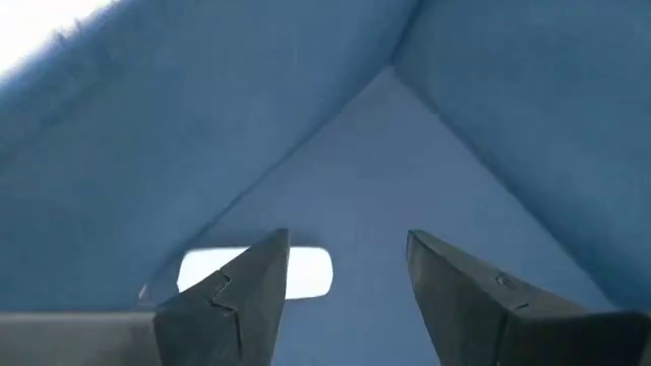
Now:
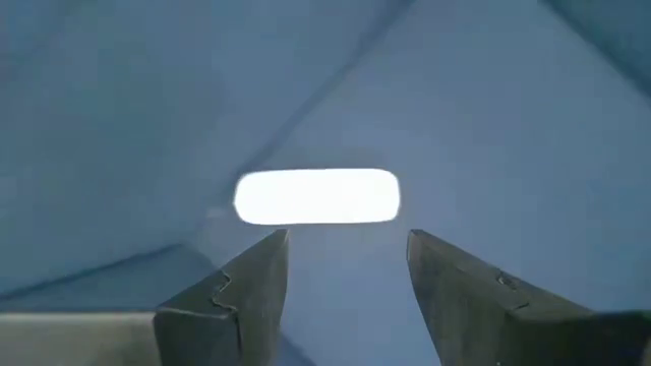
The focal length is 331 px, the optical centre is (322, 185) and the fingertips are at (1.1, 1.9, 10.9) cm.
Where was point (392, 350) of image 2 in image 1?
out of view
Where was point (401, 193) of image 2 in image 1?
[333, 266]
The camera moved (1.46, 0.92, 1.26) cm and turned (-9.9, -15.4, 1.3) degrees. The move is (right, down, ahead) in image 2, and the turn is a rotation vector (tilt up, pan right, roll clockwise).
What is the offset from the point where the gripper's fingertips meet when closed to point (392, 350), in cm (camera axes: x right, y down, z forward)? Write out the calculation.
In image 1: out of view, so can't triangulate
Estimated depth ≈ 19.2 cm
Right of the camera = (x - centre x) × depth / focal length = (392 - 322) × 19.2 / 331 = 4.1 cm
Down from the camera = (y - centre y) × depth / focal length = (350 - 185) × 19.2 / 331 = 9.6 cm
Offset = (right, down, depth) - fingertips = (4.1, 9.6, 19.2) - (1.1, 1.9, 10.9) = (3.0, 7.7, 8.3) cm
Between the fingers? no
